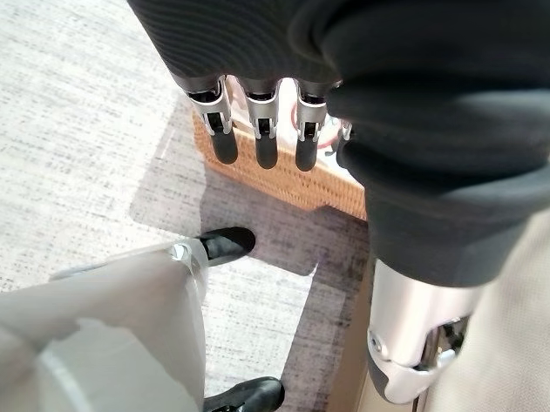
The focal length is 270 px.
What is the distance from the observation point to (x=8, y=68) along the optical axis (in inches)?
20.69

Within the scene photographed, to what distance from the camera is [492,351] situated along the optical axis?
337mm

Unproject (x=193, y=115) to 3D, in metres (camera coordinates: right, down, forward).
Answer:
(-0.111, -0.124, 0.386)

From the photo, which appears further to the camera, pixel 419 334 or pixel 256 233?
pixel 256 233

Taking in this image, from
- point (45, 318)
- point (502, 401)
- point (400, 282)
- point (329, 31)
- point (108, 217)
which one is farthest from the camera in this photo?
point (108, 217)

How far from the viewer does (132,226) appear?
527mm

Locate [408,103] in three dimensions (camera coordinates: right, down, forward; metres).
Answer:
(0.025, -0.019, 0.052)

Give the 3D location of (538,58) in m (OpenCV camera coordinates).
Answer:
(0.042, -0.024, 0.044)

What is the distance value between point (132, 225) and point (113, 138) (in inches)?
6.83

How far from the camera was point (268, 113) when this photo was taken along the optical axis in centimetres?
16.0

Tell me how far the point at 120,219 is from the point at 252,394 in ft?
1.391

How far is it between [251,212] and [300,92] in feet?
1.516

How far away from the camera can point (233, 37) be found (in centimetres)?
7.5

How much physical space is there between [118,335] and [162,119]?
48.2 cm

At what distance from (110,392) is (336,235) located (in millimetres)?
542

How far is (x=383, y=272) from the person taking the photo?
83 millimetres

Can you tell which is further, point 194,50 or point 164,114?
point 164,114

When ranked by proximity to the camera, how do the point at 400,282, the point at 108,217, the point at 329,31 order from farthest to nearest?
the point at 108,217
the point at 400,282
the point at 329,31

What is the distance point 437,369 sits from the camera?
0.091m

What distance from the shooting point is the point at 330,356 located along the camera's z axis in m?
0.592

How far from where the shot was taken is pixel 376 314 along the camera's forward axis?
93 millimetres

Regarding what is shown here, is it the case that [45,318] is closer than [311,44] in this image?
No

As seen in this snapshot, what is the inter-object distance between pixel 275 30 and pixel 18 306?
19.8 centimetres
